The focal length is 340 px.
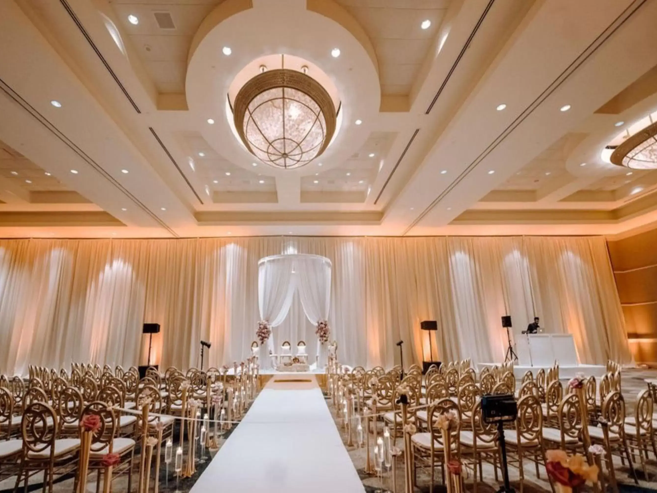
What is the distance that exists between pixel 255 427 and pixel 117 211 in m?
7.77

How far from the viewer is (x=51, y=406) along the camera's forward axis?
3155mm

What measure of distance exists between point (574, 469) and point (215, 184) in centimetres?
975

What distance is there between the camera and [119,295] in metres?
11.6

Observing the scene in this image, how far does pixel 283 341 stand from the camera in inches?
442

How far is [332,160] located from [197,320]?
7.42m

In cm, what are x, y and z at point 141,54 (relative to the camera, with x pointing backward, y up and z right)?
(-505, 289, -282)

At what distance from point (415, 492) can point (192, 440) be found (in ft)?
7.84

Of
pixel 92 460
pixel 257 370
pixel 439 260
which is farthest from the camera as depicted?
pixel 439 260

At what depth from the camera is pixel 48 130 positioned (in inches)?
222

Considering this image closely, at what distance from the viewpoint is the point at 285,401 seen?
6230mm

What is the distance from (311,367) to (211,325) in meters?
3.70

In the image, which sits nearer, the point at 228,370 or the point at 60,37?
the point at 60,37

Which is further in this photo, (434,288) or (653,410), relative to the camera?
(434,288)

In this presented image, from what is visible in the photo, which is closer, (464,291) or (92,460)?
(92,460)

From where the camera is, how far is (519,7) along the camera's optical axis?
418cm

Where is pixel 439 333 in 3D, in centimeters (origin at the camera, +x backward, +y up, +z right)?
(-1192, -300, 381)

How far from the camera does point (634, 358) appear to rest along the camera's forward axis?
1252 cm

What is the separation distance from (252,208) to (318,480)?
8.75 metres

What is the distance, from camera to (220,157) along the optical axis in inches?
322

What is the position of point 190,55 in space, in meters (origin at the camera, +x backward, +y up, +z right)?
(-4.78, 2.71, -1.97)

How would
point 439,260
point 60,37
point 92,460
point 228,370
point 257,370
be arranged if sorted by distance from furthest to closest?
point 439,260 > point 228,370 > point 257,370 > point 60,37 > point 92,460

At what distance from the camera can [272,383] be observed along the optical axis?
27.9 feet
